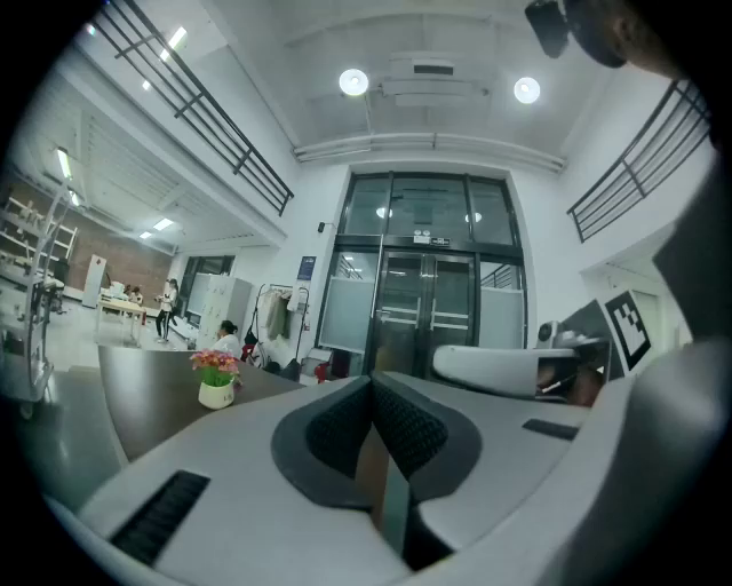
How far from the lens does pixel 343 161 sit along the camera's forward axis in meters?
3.510

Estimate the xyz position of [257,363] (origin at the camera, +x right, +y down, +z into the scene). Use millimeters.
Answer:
(-2028, 1275, 2653)

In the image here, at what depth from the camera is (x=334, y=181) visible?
3448mm

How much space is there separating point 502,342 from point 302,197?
15.978 ft

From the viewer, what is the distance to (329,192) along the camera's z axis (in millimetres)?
3401

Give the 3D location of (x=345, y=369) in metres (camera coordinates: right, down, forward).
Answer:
(-0.423, 1.306, 2.779)

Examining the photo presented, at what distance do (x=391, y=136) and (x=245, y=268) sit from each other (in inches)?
174.21

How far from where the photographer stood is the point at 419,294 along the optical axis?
267.5 cm

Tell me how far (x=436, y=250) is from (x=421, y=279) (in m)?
0.580

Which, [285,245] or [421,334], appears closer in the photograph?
[421,334]

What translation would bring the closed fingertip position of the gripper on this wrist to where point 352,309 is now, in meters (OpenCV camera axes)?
(-0.322, 0.245, 2.880)

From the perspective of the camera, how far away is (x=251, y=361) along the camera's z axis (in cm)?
262.4

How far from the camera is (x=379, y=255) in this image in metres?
3.005

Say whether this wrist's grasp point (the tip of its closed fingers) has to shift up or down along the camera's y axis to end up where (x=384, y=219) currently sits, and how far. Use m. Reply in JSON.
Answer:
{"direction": "up", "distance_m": 1.467}

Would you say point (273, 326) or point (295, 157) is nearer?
point (273, 326)

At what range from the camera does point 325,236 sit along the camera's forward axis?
10.388 ft

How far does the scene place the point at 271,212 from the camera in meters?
3.114

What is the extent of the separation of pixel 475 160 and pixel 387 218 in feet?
7.322

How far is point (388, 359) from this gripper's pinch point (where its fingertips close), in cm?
270.2

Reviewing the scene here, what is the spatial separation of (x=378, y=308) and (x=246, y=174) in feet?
11.815

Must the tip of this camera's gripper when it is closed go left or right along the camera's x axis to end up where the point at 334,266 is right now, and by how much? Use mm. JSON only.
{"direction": "left", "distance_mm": 716}

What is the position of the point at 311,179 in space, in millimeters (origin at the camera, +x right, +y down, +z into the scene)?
(-1448, -2785, 3663)

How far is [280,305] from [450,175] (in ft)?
13.888

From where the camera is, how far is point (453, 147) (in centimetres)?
273.5

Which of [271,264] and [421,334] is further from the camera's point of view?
[271,264]
